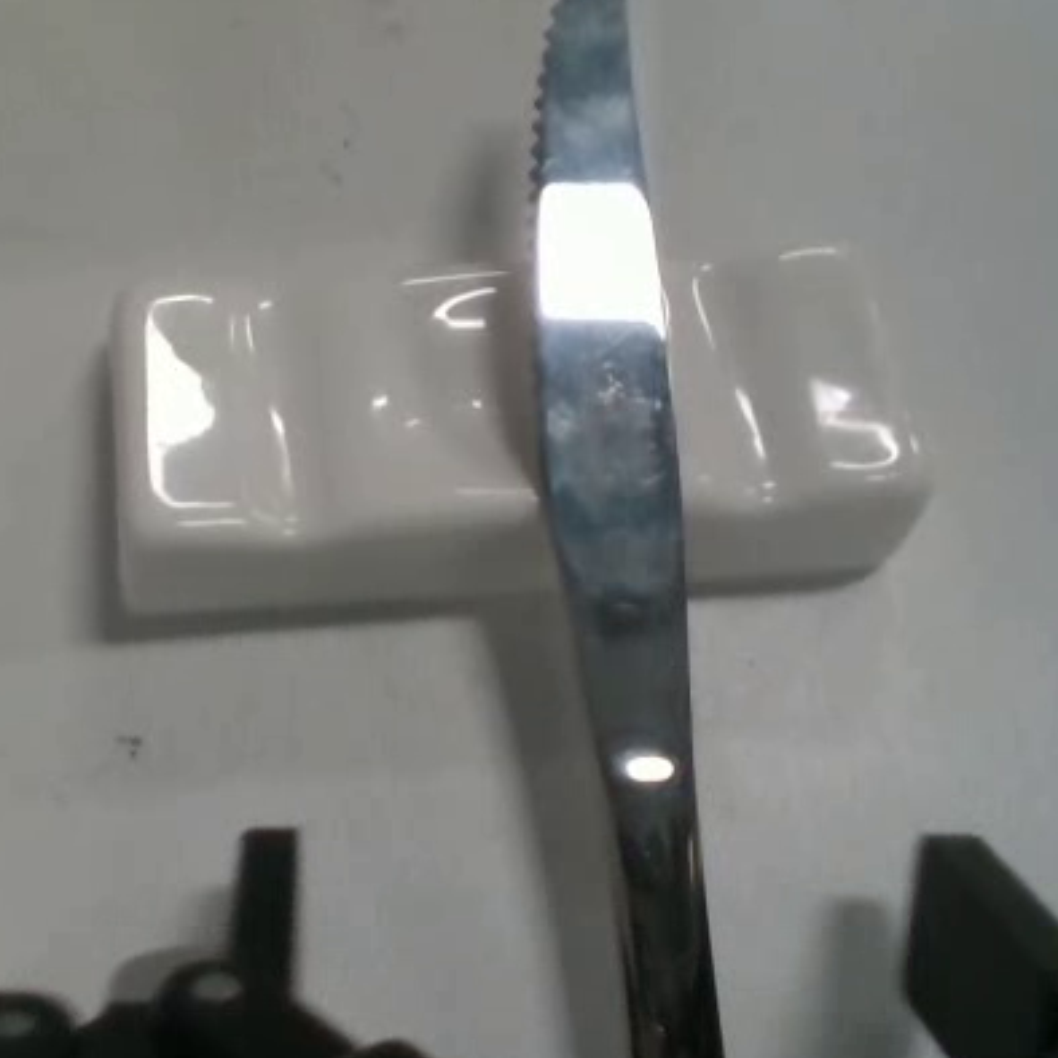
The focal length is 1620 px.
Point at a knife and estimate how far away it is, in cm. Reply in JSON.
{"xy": [632, 597], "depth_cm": 20.6}
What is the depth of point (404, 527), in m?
0.206
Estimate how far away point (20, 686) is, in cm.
21.7
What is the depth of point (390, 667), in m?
0.219
